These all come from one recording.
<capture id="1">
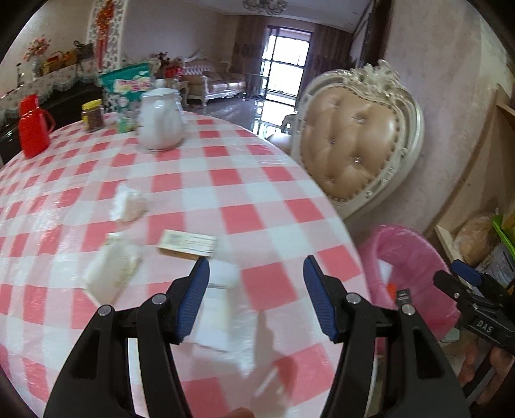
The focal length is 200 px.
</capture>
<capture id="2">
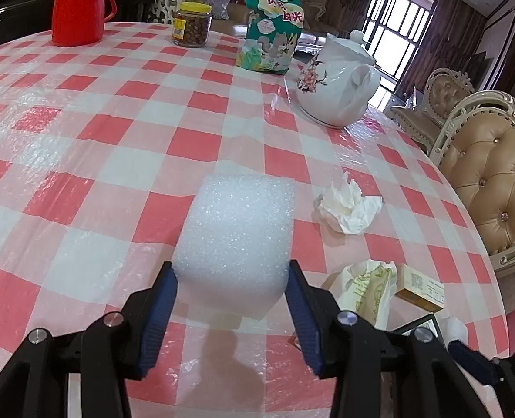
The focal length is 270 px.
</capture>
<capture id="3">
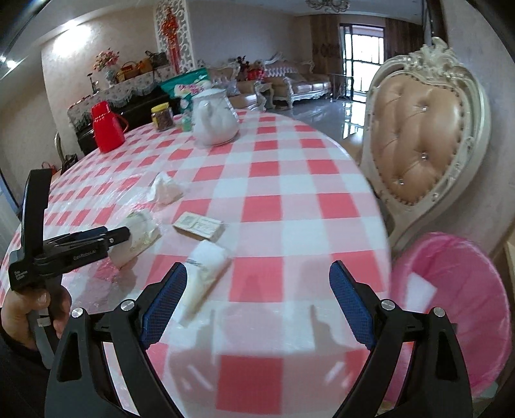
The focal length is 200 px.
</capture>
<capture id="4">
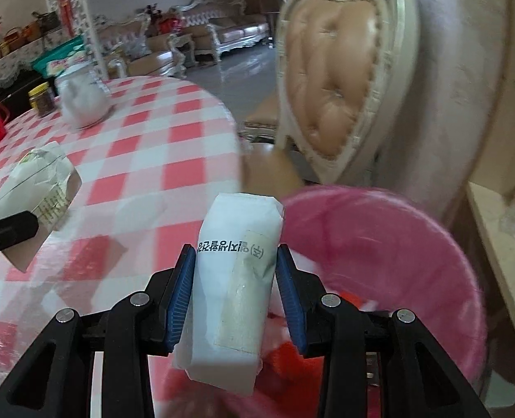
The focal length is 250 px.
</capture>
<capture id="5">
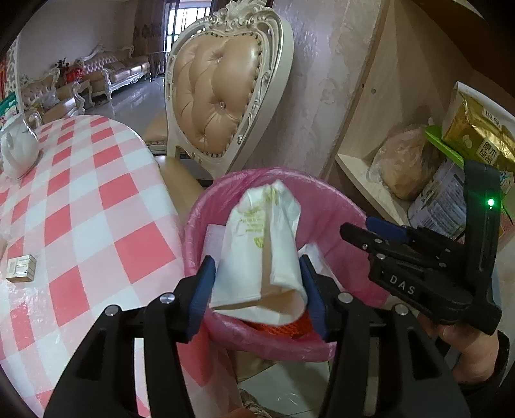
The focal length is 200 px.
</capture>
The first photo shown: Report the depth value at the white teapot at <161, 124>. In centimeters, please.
35.9 cm
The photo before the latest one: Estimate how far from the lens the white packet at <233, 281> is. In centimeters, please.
10.3 cm
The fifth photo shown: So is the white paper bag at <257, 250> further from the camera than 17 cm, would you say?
no
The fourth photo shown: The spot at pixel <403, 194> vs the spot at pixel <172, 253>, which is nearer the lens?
the spot at pixel <172, 253>
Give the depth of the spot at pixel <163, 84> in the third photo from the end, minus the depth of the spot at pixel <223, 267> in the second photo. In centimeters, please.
40.1 cm
